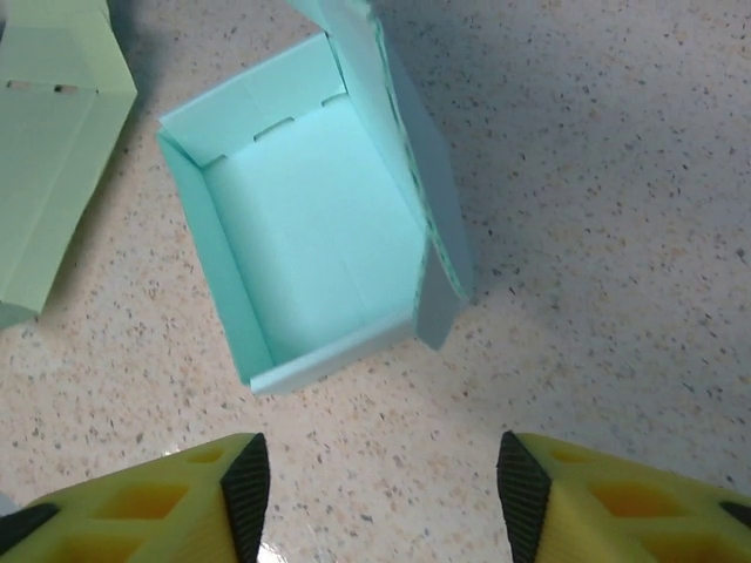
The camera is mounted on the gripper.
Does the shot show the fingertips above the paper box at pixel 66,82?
no
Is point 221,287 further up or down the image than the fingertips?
up
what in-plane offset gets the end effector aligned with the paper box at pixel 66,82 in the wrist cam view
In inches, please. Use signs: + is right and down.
(-8.4, -2.4)
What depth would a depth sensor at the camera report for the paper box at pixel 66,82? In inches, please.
12.1
